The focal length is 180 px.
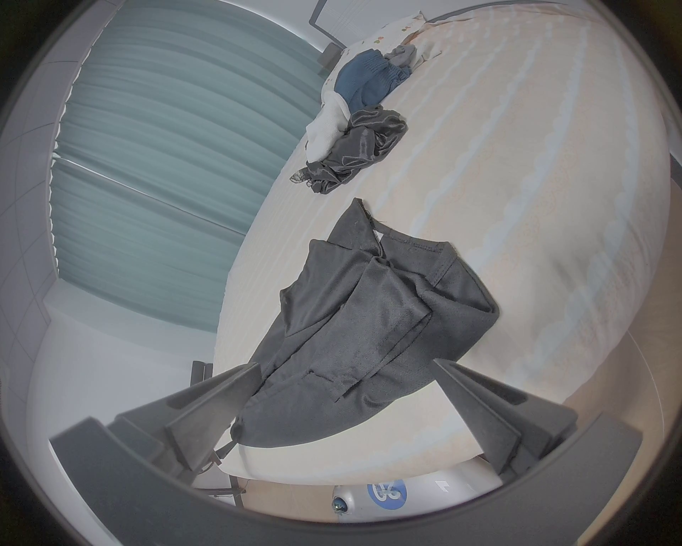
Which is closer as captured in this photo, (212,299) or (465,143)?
(465,143)

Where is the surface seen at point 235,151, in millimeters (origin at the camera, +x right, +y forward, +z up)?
(-847, 1186, 972)

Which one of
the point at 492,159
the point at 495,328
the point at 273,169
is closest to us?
the point at 495,328

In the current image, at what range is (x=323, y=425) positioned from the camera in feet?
0.580

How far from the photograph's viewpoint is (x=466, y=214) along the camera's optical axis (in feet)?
0.457

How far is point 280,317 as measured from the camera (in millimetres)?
328

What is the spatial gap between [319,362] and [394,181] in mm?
249

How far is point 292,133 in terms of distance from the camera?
1.259m

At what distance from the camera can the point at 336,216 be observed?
313 millimetres

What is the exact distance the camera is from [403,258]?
6.99 inches

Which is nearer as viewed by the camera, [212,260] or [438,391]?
[438,391]

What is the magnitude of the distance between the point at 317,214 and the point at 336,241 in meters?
0.143

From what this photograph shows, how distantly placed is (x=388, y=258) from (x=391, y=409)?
146mm

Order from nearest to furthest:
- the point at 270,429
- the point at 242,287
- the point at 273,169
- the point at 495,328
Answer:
the point at 495,328 → the point at 270,429 → the point at 242,287 → the point at 273,169

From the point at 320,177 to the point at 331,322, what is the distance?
0.969ft

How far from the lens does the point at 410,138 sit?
0.229 m

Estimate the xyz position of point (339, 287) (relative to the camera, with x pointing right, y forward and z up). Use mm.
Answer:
(-1, 217, -17)

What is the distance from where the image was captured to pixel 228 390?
61 millimetres

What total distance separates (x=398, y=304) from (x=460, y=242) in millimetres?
75

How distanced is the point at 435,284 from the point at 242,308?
697mm

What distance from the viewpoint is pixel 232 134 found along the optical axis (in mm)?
1098

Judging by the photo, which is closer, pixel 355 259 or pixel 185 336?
pixel 355 259

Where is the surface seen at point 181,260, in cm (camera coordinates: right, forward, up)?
(-159.4, 147.9, 12.8)
